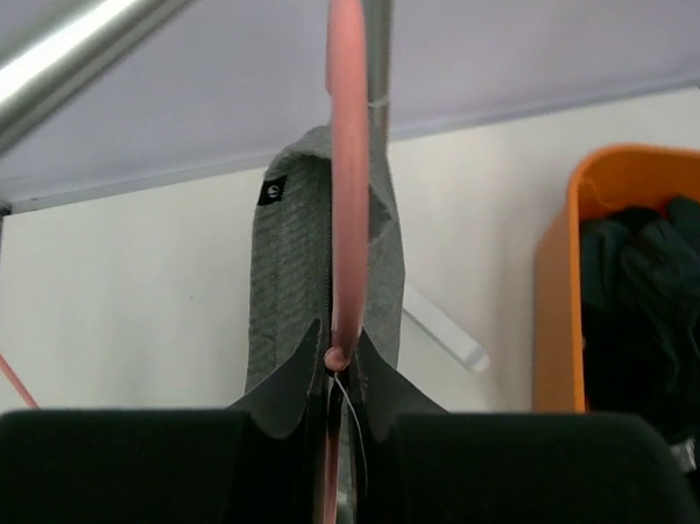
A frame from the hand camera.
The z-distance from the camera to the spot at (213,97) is 0.582 m.
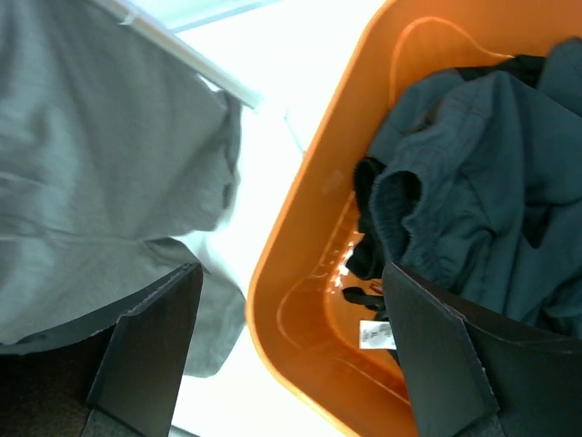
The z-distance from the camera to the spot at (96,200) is 0.342 m.
